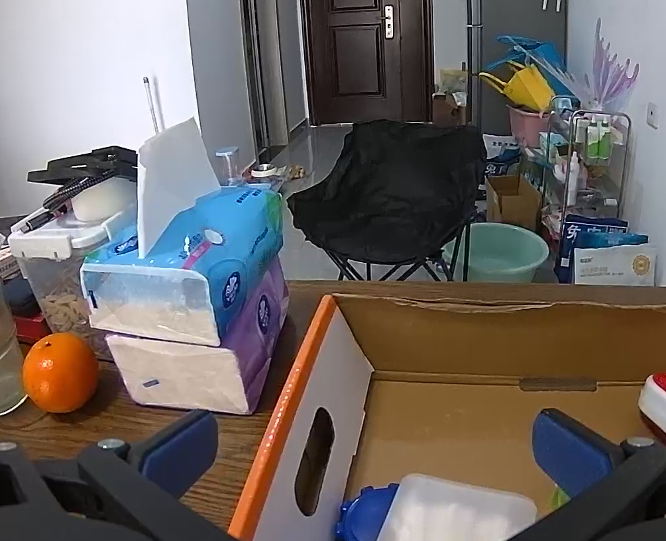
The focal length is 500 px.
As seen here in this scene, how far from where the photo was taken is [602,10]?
1.762 m

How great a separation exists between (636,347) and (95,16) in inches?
114.36

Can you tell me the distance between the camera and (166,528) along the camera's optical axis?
65 millimetres

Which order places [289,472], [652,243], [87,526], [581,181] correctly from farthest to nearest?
[581,181], [652,243], [289,472], [87,526]

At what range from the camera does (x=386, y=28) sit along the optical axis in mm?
4075

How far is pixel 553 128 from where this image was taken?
1.868m

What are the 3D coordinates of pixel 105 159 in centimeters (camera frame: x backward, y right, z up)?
(-34.4, -17.4, 8.5)

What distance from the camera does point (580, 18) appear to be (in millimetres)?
2072

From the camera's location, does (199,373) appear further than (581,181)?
No

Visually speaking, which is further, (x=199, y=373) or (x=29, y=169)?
(x=29, y=169)

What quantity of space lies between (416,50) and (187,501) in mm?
4477

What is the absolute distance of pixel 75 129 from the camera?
103.05 inches

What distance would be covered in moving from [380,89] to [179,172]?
172.34 inches

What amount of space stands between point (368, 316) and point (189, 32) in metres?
2.479

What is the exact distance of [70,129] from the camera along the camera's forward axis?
261.8 centimetres

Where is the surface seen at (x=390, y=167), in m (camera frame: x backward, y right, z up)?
(-1.586, 0.184, 0.335)

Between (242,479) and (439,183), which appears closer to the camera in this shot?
(242,479)

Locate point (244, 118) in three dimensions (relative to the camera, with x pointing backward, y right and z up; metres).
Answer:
(-3.160, -0.600, 1.011)

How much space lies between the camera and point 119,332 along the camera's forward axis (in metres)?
0.314

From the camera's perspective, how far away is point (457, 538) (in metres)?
0.174

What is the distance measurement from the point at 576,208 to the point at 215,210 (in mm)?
1785

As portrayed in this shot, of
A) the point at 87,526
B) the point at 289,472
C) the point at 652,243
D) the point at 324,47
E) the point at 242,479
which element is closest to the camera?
the point at 87,526

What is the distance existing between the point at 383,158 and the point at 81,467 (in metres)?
1.583
